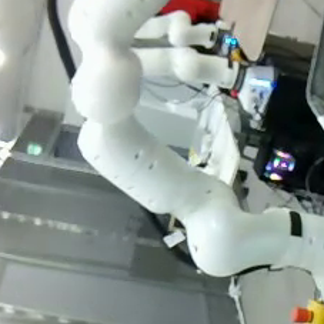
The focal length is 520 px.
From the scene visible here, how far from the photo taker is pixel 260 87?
6.627 ft

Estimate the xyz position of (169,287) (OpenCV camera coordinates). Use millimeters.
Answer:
(51, 1076, 4415)

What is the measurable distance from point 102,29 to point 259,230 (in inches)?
18.34

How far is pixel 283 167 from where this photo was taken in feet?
8.572

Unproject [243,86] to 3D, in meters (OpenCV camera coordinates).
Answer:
(0.324, -0.310, 2.093)

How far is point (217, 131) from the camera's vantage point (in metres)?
2.518

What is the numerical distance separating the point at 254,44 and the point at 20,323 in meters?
2.756

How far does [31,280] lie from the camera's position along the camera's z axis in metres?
4.070

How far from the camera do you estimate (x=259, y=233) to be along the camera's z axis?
94.2 centimetres

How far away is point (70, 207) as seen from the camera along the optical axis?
502.9 cm

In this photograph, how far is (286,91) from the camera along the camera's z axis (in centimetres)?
206.4

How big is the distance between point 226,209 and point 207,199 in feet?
0.130

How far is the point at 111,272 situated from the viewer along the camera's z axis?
4.398 meters

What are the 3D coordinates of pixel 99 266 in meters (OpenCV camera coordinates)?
(-0.551, 0.884, 4.427)

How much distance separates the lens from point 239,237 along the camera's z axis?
0.927 metres

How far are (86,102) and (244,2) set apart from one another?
66.62 inches
